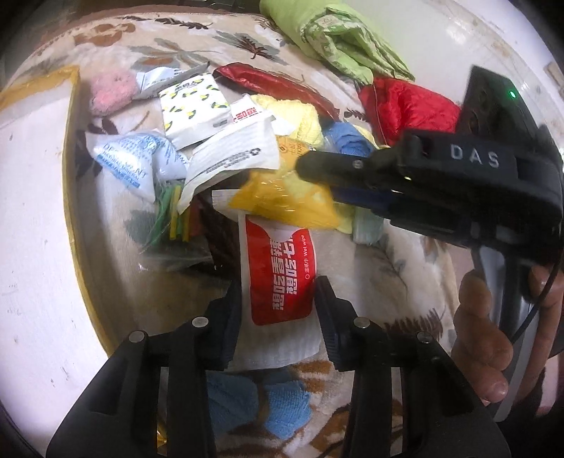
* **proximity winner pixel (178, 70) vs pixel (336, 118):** pixel (178, 70)
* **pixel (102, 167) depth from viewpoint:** 11.8 centimeters
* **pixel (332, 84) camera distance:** 36.2 centimeters
